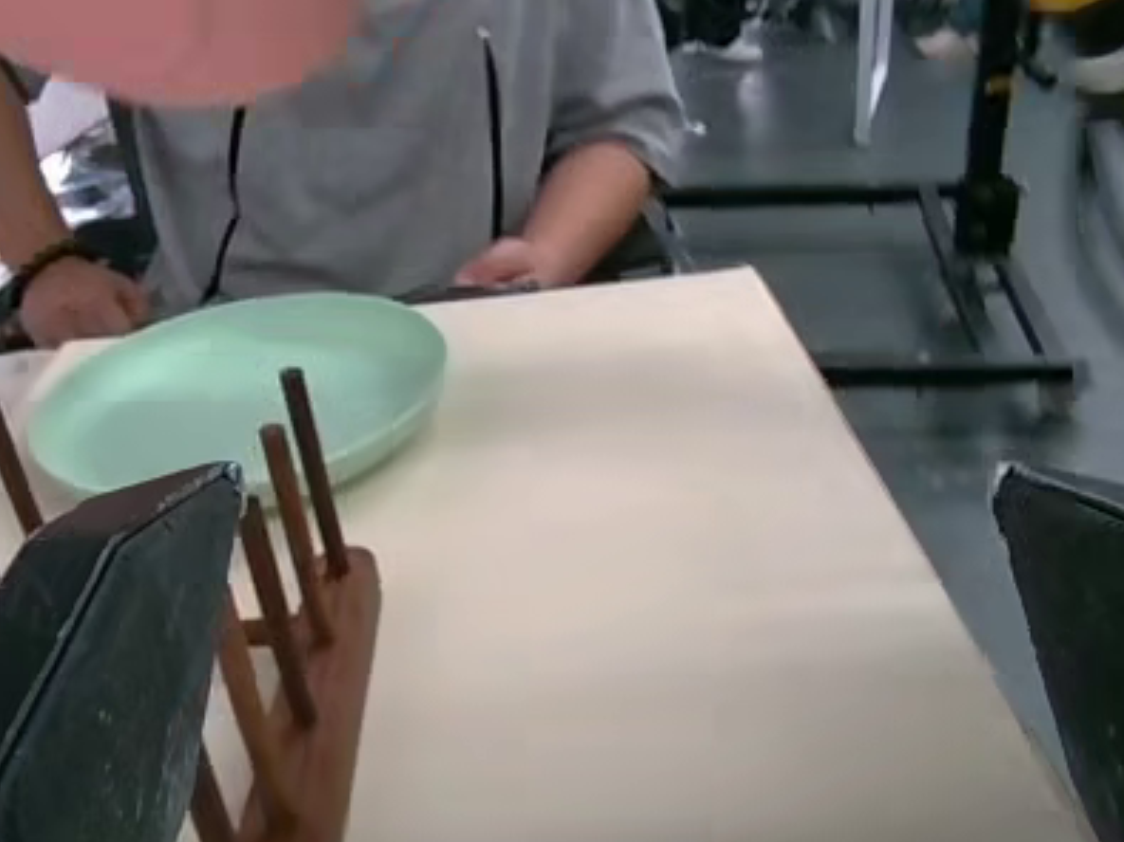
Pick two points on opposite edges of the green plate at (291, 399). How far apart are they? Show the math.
True size ≈ 19.3 cm
Endpoints: (29, 399), (439, 399)
Apparent size = 439 - 29 = 410 px
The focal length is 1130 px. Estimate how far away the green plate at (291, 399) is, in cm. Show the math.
Distance from the camera = focal length × true size / apparent size = 1130 × 19.3 / 410 = 53.2 cm
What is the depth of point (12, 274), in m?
1.014
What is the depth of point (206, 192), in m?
0.971
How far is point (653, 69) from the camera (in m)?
0.952
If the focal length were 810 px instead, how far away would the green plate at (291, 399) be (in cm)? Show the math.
Distance from the camera = focal length × true size / apparent size = 810 × 19.3 / 410 = 38.1 cm
